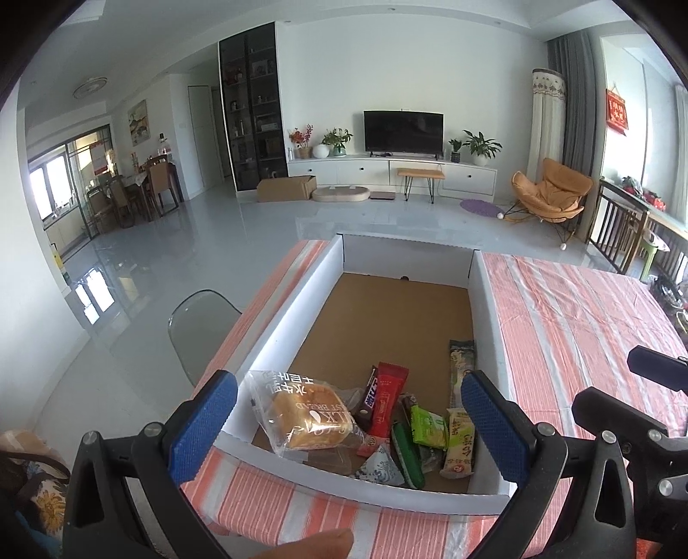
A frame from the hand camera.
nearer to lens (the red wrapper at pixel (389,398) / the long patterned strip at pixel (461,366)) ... red wrapper
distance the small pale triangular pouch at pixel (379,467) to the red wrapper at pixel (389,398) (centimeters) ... 9.1
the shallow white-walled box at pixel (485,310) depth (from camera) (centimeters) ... 35.7
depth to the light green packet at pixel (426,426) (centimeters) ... 27.8
